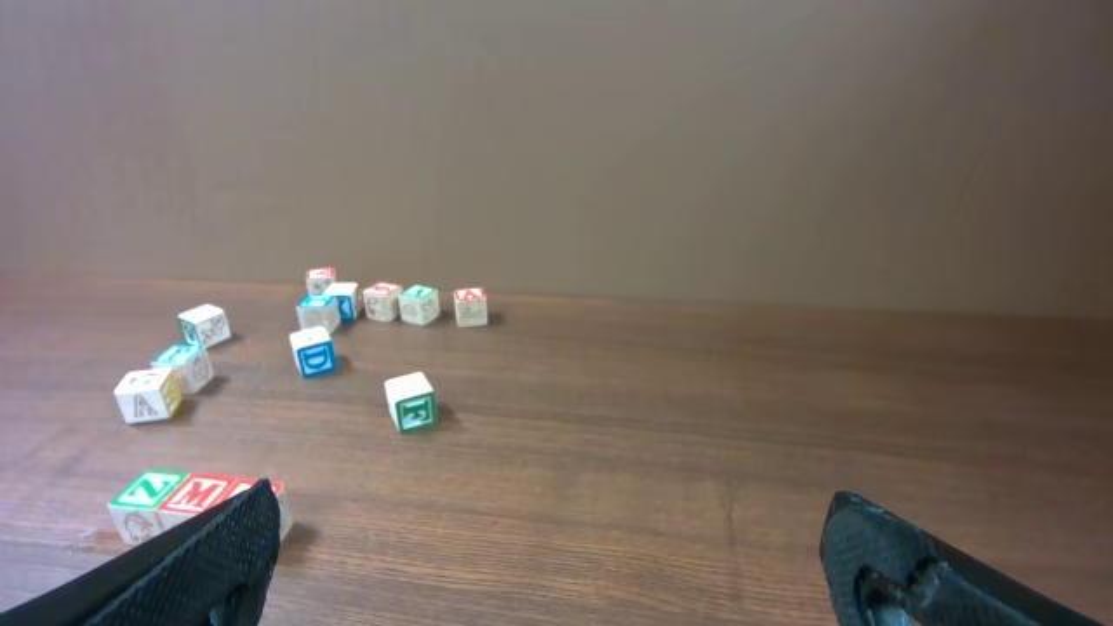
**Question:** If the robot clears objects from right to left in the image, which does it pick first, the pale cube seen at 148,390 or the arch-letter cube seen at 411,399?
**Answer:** the arch-letter cube

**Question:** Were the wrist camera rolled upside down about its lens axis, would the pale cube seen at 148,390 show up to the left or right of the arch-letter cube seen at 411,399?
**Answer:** right

